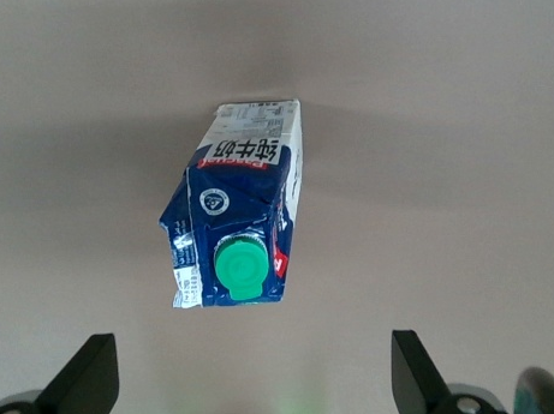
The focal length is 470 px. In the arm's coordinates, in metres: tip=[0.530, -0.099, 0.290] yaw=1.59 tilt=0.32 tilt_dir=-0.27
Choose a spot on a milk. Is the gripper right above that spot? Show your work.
Milk: at (239, 221)
Spot straight below the gripper: (290, 153)
Gap right in the image ≈ -0.023 m
Gap up in the image ≈ -0.013 m
Image right, in the arm's axes = (cos(yaw), sin(yaw)) = (cos(1.59), sin(1.59)) = (-0.019, 1.000)
Image up, in the arm's axes = (-sin(yaw), cos(yaw)) = (-1.000, -0.019)
Move = gap right × image right + gap up × image up = -0.023 × (-0.019, 1.000) + (-0.013) × (-1.000, -0.019) = (0.013, -0.023) m
Goal = tip + move = (0.530, -0.099) + (0.013, -0.023) = (0.543, -0.122) m
Length of the move = √(0.013² + (-0.023)²) = 0.026 m
Lined up (within 0.02 m)? 0.026 ≥ 0.02, so no
